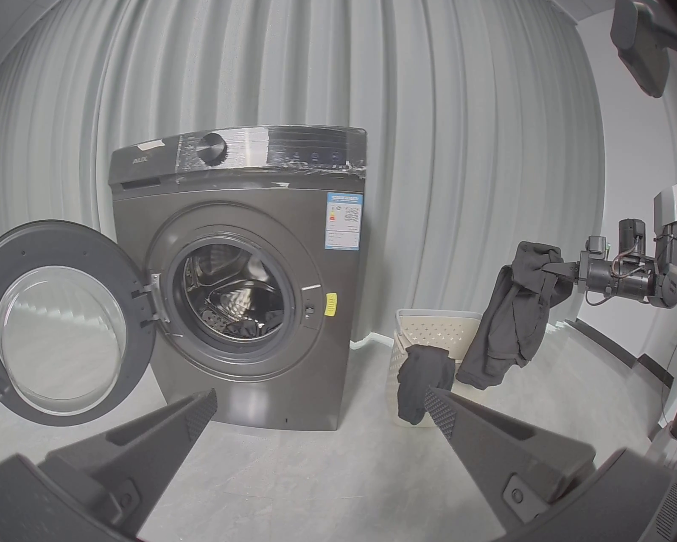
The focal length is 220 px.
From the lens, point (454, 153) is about 92.4 centimeters away.
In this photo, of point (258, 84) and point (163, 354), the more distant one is point (258, 84).
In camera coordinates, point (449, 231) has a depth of 102.7 centimeters.
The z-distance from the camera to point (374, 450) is 57.0 centimeters.
